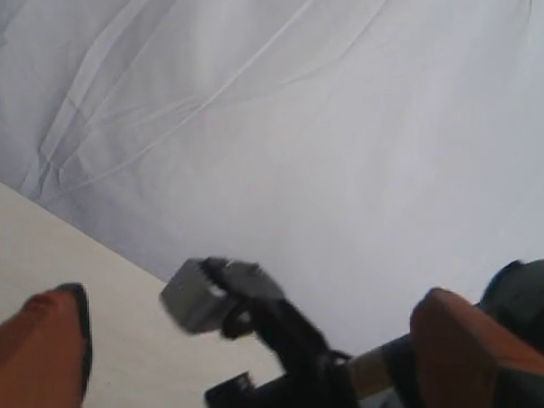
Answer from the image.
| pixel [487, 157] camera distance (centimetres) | 74.6 |
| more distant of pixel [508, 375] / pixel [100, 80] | pixel [100, 80] |
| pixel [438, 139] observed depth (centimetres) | 72.8 |
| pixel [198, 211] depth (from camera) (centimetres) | 71.3 |
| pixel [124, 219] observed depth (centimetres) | 69.8 |
